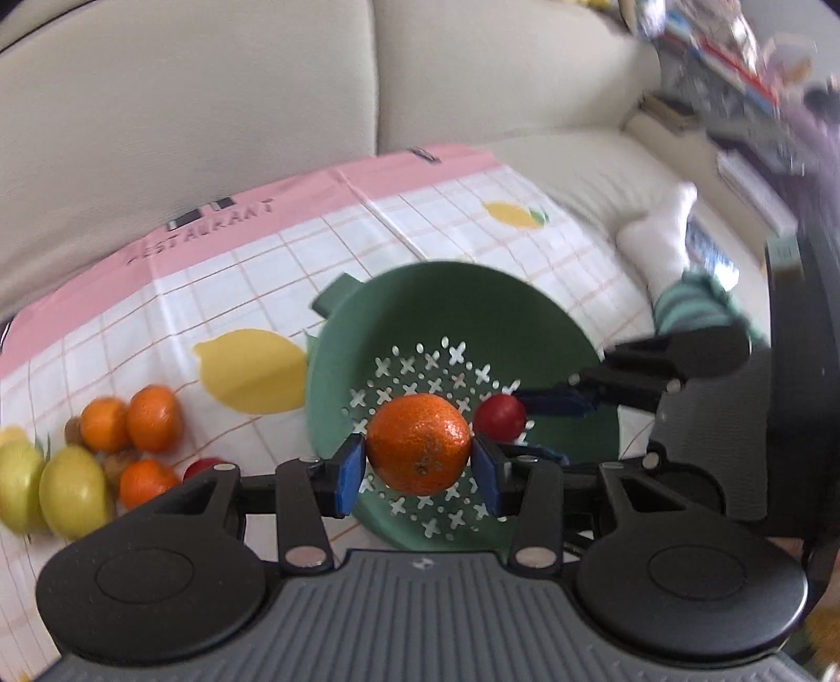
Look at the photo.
Q1. Sweeping your eyes right to left across the picture, which one do you see second, the green colander or the orange located at <419, 444>?
A1. the orange

Q2. Measuring horizontal pixel position from the image's left edge, is the orange located at <419, 444> farther from that edge than the green colander?
A2. no

